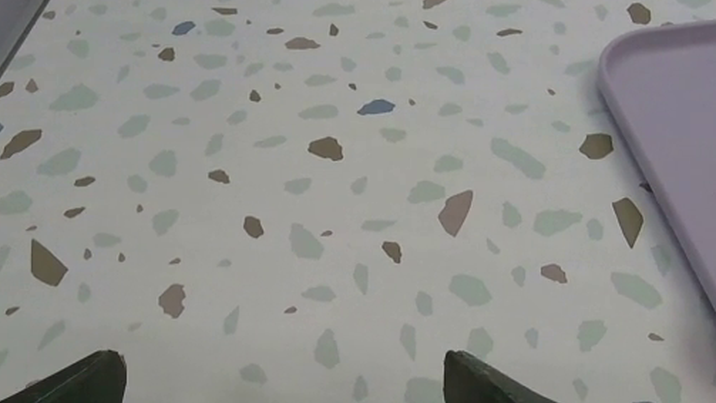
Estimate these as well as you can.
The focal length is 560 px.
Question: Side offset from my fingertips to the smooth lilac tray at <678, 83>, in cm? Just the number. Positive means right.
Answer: +19.4

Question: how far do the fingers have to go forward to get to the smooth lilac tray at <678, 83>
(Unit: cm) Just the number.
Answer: 17.5

